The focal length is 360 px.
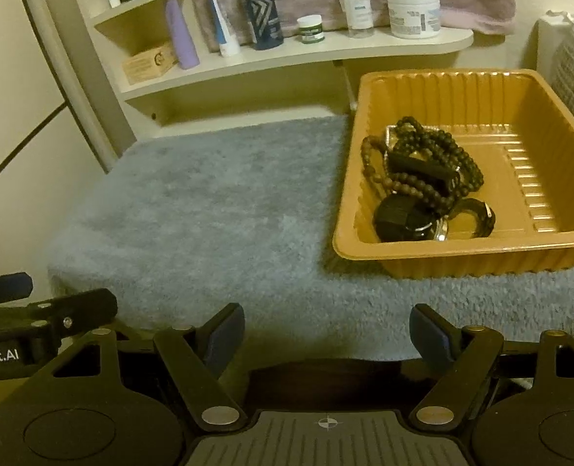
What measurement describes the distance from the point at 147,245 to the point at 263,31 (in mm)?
292

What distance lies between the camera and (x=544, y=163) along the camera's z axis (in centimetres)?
28.0

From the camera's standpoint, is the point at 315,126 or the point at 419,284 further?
the point at 315,126

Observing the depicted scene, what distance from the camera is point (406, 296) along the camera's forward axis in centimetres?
25.0

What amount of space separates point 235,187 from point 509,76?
32.9cm

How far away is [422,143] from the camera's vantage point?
351 mm

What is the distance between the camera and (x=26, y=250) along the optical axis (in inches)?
19.55

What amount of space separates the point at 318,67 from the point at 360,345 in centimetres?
39.9

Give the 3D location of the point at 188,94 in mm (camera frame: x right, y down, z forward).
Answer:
(-169, -231, 570)

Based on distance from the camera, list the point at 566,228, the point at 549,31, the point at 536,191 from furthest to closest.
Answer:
the point at 549,31, the point at 536,191, the point at 566,228

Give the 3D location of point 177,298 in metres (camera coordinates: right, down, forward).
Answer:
(-0.096, 0.057, 0.307)

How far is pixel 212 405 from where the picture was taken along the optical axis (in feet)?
0.199

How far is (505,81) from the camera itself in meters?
0.326

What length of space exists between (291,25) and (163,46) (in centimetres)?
19.4

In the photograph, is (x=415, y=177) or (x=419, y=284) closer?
(x=419, y=284)

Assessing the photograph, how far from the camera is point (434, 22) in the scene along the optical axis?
1.113ft

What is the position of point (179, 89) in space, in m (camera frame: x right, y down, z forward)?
(-0.187, -0.239, 0.569)

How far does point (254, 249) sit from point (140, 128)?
0.351m

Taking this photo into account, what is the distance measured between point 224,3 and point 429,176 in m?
0.364

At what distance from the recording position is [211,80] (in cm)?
54.4

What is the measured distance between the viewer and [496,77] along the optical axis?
1.077 ft

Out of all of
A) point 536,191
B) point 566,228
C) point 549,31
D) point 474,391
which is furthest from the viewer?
point 549,31

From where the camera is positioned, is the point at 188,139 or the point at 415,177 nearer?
the point at 415,177
